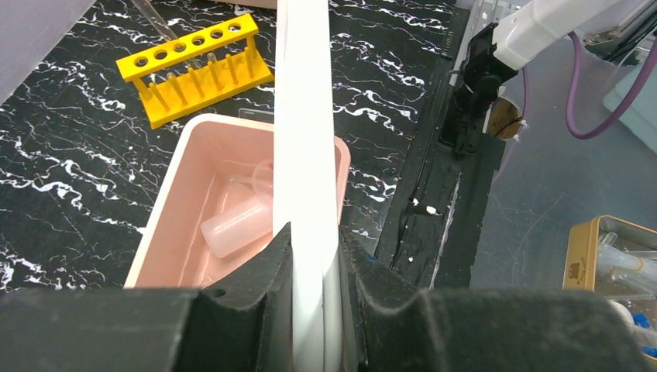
In the real world, the longest dimension of the yellow tube rack at (192, 91) is about 22 cm.
From where the picture was taken, the yellow tube rack at (192, 91) is about 60 cm away.
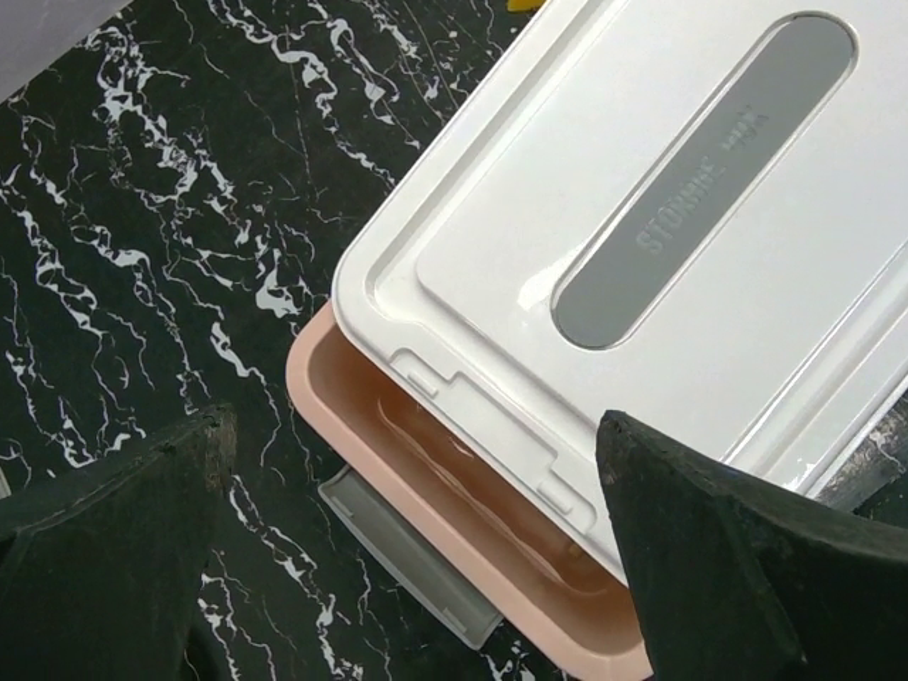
In the real world, the longest dimension of the grey latch at (410, 559) is about 10 cm.
From where the picture was taken, the white lid at (758, 155) is about 26 cm away.
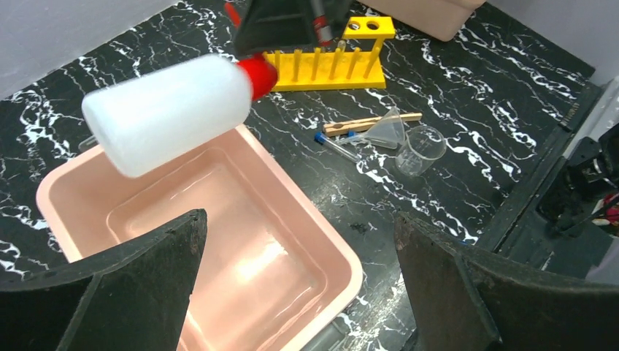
From where the picture was taken, the white bottle at (153, 116) is about 19 cm away.
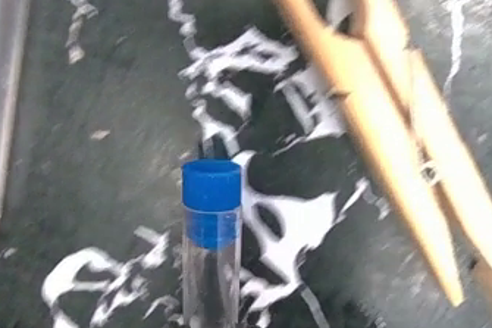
From where the picture was taken, the blue cap at (212, 174) is about 13 cm away.
